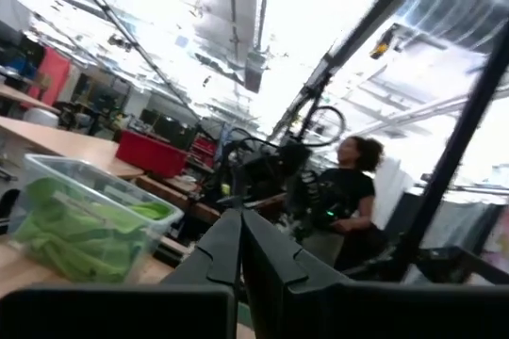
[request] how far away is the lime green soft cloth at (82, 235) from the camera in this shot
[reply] 480 millimetres
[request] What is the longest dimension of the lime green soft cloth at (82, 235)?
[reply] 191 millimetres
